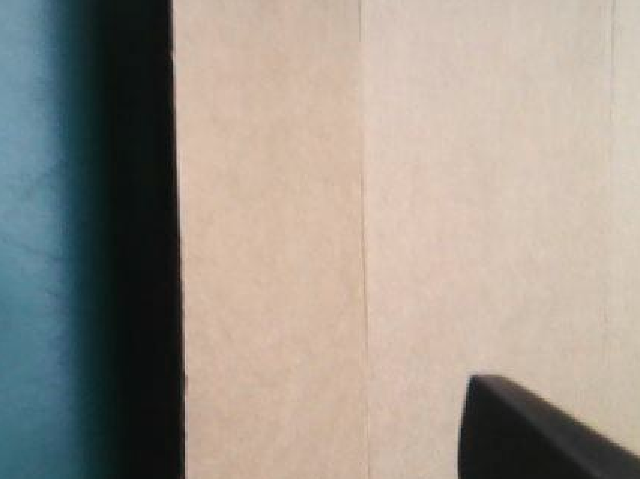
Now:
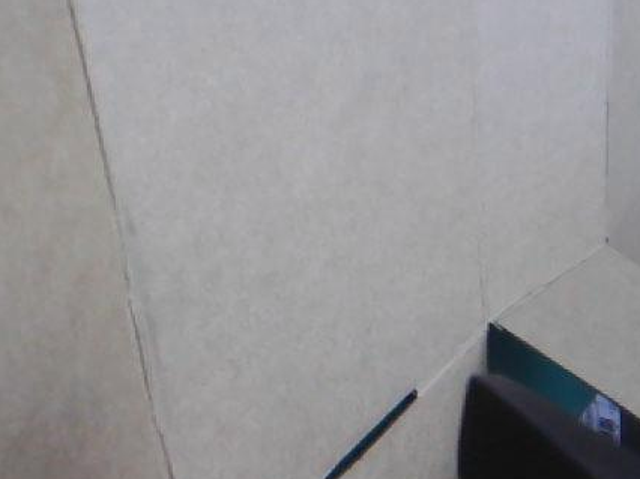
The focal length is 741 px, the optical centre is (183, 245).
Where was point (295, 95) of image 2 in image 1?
[479, 304]
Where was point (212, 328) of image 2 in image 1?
[412, 451]
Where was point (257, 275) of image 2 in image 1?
[443, 421]
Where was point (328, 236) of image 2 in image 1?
hidden
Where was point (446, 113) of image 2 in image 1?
[584, 327]
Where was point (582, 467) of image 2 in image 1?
on the gripper
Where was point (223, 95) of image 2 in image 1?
[436, 299]
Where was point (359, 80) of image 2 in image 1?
[522, 298]
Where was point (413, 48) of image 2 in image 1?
[562, 280]
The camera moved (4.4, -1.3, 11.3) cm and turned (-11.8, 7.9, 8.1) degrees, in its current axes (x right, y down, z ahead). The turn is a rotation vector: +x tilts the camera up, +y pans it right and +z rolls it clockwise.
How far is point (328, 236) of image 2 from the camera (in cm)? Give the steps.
Same point in image 1: hidden, so can't triangulate
Depth by eye ~ 21.9 cm
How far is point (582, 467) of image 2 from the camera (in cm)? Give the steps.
Same point in image 1: it moves with the camera, so can't triangulate
Depth by eye ~ 8.8 cm
